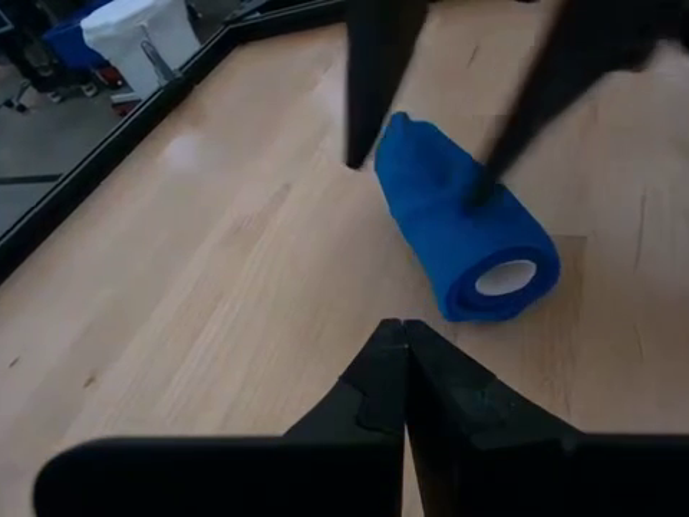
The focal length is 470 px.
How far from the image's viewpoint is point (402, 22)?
0.157 meters

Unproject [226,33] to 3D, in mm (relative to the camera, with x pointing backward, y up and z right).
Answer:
(-530, 254, -134)

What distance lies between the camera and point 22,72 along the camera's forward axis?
3323mm

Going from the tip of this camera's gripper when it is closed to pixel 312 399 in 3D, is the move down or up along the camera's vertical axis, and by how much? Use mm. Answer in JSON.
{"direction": "down", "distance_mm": 37}

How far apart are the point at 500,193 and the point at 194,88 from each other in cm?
41.0

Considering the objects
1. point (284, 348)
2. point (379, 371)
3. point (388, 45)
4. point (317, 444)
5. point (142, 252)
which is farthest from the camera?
point (142, 252)

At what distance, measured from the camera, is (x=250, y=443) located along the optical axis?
0.036 m

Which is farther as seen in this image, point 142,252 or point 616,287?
point 142,252

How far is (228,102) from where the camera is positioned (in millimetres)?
435

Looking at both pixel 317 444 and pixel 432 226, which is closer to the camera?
pixel 317 444

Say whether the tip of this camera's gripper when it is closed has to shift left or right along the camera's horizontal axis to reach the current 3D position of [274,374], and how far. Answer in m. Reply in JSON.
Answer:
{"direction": "left", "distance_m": 0.044}

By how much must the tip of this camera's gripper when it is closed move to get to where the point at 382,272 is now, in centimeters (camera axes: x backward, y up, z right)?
(-11.4, 1.3, 0.4)

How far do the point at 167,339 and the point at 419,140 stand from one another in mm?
162

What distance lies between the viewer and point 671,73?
0.249 metres

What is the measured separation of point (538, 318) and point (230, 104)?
13.84 inches

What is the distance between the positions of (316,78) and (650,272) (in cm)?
31.4

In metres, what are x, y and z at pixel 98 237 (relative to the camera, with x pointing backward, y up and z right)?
(-0.344, 0.015, -0.180)

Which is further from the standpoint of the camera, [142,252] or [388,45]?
[142,252]

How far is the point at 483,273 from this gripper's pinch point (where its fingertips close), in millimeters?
66

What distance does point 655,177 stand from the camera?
204 millimetres

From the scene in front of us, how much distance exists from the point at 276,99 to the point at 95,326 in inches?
9.20

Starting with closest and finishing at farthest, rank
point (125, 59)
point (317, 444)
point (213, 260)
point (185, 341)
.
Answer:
point (317, 444), point (185, 341), point (213, 260), point (125, 59)

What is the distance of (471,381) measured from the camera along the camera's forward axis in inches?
2.85

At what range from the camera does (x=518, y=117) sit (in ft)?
0.450

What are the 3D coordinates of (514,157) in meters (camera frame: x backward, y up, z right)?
(-0.142, 0.031, 0.053)

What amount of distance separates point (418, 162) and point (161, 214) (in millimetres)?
208

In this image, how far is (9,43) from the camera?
3.169 m
